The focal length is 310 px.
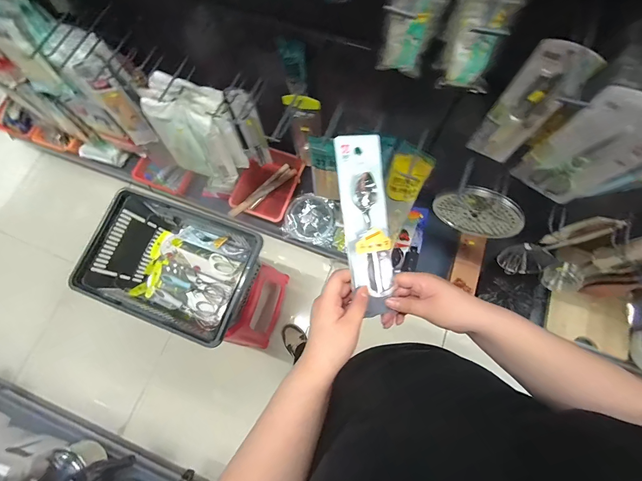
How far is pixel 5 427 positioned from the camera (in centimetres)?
111.5

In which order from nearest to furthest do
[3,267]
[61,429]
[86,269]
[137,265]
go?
[86,269] → [137,265] → [61,429] → [3,267]

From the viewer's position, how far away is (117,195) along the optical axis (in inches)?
34.96

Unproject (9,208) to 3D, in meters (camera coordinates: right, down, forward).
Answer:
(-1.704, -0.175, 1.656)

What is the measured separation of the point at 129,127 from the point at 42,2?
36.2 centimetres

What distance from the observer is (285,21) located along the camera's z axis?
0.80 meters

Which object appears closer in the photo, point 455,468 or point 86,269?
point 455,468

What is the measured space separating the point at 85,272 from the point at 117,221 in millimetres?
167

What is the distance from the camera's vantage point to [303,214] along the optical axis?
141.0cm

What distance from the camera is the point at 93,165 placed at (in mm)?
1541

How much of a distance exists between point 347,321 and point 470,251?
3.451 ft

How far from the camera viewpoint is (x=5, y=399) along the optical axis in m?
1.22

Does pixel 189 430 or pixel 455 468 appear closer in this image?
pixel 455 468

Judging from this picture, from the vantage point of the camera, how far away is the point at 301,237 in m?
1.39

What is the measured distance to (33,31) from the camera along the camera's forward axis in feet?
2.74

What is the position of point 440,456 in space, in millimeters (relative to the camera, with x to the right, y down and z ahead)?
(137, 249, 363)

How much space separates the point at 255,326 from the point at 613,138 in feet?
4.03

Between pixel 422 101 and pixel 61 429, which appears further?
pixel 61 429

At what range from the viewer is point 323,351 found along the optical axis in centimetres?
39.1

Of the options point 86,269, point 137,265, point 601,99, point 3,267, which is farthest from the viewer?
point 3,267

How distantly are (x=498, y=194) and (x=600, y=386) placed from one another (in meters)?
0.46

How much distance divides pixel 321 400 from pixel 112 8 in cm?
122.3

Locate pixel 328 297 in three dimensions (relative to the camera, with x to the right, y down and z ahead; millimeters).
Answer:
(9, 75, 409)
